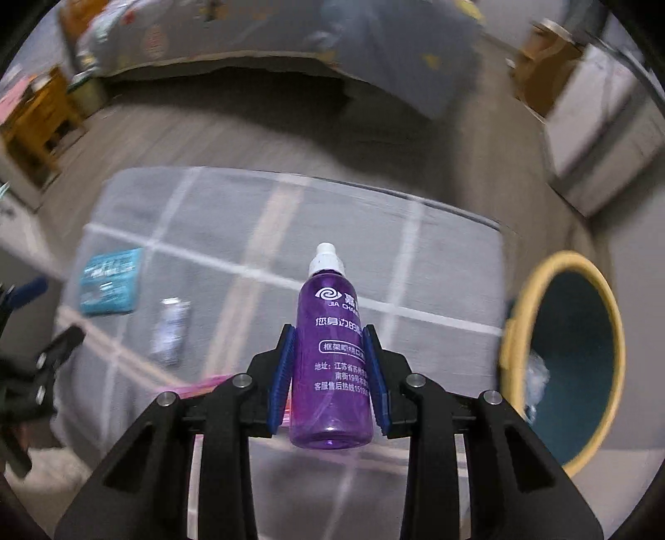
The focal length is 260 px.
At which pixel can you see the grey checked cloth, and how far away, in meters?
[249, 233], 0.232 meters

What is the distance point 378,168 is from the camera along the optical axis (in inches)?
21.81

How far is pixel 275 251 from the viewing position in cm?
22.6

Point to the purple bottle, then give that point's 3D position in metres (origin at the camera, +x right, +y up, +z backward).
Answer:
(332, 353), at (0.001, -0.031, -0.094)

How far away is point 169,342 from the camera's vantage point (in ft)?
0.623

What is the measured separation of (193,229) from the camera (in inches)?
9.17

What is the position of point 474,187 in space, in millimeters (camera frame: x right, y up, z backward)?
(371, 217, -552)

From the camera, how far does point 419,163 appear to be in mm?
568

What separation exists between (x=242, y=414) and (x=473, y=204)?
63.2cm

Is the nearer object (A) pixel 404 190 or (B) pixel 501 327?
(B) pixel 501 327

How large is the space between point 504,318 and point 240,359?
0.799 feet

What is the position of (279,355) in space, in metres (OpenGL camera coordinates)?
(-0.019, -0.031, -0.090)

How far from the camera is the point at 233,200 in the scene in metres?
0.243

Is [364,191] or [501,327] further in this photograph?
[364,191]

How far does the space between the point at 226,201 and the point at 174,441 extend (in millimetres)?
237

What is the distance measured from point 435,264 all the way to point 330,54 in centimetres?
44.6

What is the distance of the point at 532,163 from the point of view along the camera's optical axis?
0.617 metres

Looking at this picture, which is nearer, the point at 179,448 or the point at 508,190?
the point at 179,448

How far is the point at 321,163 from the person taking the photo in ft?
1.817
